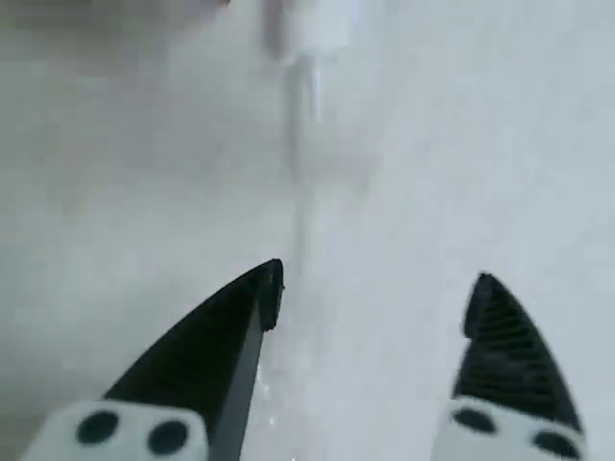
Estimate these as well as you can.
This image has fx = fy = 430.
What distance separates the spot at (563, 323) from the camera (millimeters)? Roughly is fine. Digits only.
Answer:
199
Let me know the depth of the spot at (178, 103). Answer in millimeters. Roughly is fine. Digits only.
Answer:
165
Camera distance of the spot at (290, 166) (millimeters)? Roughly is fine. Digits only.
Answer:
174
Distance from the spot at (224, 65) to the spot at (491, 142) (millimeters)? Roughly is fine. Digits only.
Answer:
112
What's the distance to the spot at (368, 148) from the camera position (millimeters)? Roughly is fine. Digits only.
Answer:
177
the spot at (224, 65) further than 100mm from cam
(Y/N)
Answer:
Y
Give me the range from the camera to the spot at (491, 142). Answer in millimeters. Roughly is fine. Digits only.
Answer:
182
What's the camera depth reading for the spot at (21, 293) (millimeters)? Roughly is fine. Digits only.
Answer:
170
